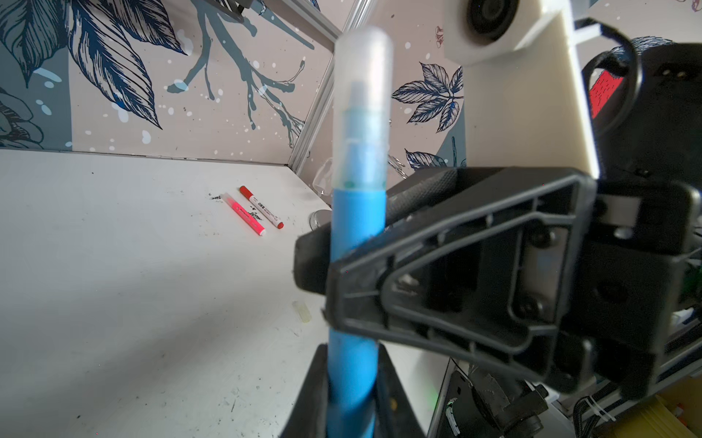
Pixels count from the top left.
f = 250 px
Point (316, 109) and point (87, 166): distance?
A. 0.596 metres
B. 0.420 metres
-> A
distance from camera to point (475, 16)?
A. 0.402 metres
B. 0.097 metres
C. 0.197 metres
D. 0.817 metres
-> B
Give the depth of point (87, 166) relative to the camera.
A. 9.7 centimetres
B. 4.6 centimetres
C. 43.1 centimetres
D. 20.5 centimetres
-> C
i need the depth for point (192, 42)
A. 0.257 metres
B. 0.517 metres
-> B
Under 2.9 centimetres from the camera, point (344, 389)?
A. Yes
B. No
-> B
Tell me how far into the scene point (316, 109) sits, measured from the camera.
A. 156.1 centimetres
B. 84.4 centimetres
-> B
